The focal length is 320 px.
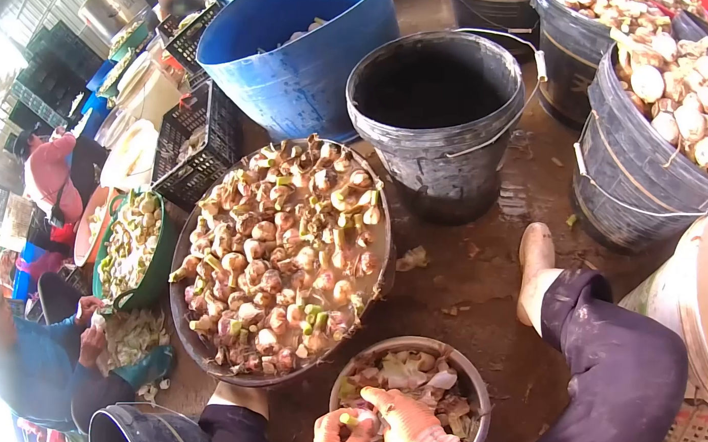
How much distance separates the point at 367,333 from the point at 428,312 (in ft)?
0.51

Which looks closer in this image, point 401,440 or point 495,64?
point 401,440

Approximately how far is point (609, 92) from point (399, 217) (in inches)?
23.22

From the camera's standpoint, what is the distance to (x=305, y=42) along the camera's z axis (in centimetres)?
63.5

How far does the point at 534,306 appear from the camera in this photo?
0.51m

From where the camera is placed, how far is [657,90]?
27.3cm

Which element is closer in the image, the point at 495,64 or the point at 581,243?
the point at 495,64

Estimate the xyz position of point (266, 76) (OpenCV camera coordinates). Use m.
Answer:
(-0.223, -0.360, 0.705)

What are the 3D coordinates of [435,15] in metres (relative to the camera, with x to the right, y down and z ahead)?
(0.524, -1.489, 1.853)

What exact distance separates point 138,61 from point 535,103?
237.0cm

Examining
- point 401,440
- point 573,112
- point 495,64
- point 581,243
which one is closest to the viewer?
point 401,440

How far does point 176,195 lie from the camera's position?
108.2 cm

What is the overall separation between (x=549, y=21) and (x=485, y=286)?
26.20 inches

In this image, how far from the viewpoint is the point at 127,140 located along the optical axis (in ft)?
4.01

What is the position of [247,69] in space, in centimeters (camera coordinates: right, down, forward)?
(-27.3, -37.9, 69.3)

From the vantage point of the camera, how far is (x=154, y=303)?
104.0cm

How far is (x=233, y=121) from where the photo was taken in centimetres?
121.5

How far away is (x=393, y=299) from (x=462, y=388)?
267mm

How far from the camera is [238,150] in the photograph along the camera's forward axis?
1.17 metres

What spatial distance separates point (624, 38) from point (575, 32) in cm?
17.9

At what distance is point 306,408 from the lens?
0.68m

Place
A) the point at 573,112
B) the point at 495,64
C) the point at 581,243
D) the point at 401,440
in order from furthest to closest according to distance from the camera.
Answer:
1. the point at 573,112
2. the point at 581,243
3. the point at 495,64
4. the point at 401,440

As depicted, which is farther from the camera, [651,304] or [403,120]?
[403,120]
